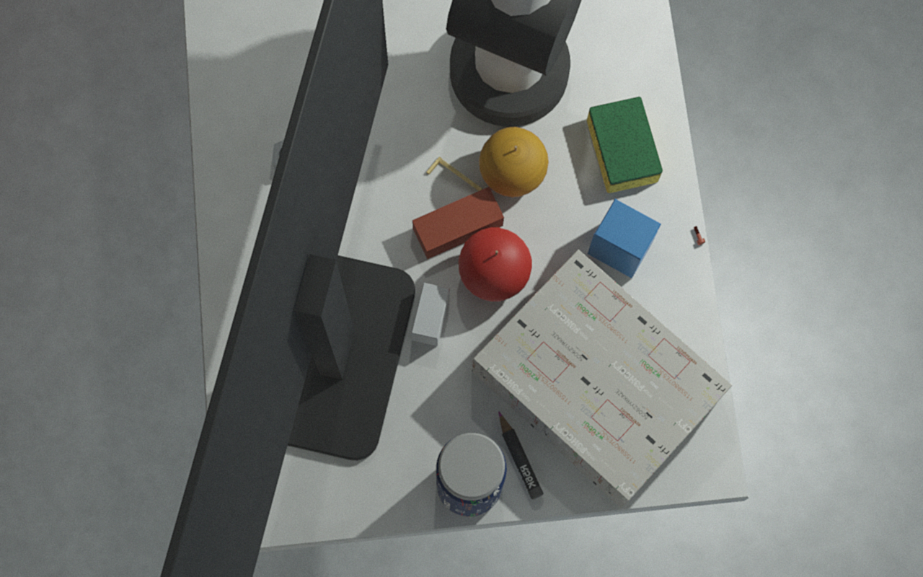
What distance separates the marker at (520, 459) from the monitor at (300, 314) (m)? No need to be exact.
0.3
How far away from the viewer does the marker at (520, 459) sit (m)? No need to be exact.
1.5
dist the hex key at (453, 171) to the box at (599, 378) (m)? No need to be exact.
0.3
